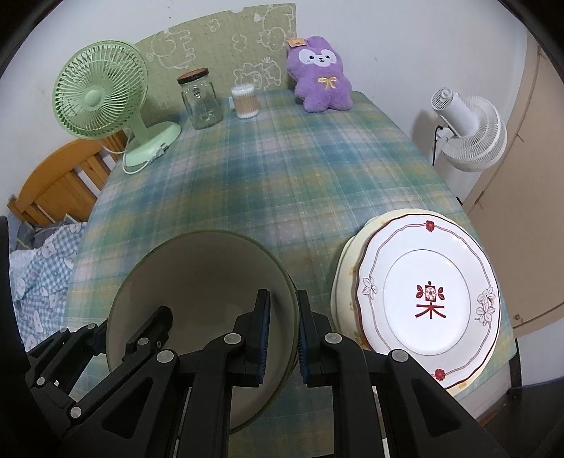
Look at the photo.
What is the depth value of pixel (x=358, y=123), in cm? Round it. 40
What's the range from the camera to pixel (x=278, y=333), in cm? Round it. 11
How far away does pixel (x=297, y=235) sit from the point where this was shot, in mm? 266
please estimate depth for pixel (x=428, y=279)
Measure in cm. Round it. 19
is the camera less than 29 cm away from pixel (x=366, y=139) no
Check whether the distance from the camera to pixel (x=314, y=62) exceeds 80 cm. no
